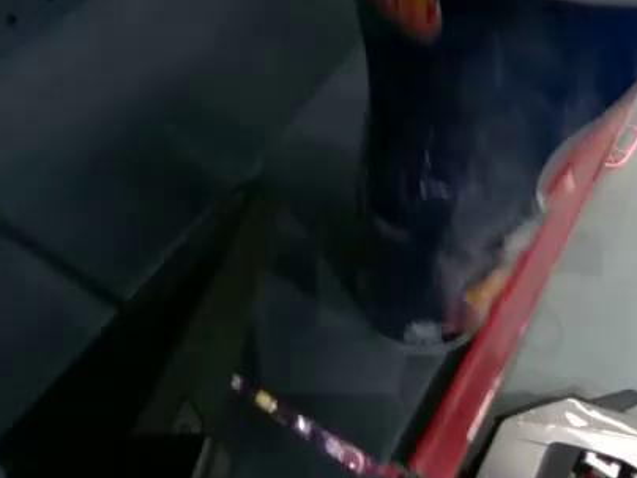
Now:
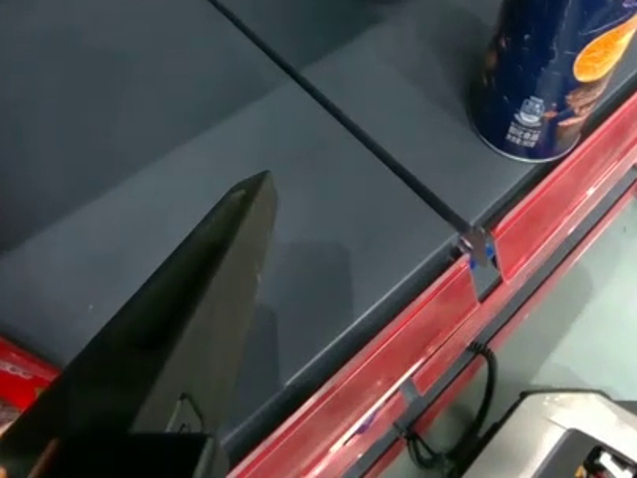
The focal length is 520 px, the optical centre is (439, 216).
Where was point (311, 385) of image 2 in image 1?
out of view
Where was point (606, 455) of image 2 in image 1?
[591, 454]
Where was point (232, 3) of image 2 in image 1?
[18, 218]
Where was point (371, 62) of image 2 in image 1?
hidden
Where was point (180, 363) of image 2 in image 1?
on the gripper
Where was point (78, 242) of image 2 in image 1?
out of view
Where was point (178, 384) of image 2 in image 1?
on the gripper
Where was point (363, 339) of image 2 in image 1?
out of view
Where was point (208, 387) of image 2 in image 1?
on the gripper
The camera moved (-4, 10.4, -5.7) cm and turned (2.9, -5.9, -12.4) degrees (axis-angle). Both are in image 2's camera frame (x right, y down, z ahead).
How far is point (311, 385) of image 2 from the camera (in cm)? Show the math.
Same point in image 1: out of view, so can't triangulate
Estimated depth ≈ 22.0 cm
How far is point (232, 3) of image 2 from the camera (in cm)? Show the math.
Same point in image 1: (18, 218)
Lens distortion: small
Without the rotation = (18, 218) rotated by (-2.9, 5.9, 12.4) degrees = (106, 165)
Disparity in y = 165 − 3 = 162 px
Pixels from centre = 165 − 216 = -51 px
Depth = (focal length × move down − pixels from centre × move ahead) ÷ disparity = (520 × 10.4 − (-51) × (-5.7)) ÷ 162 = (5408 − 290.7) ÷ 162 = 5117.3 ÷ 162 = 31.6 cm
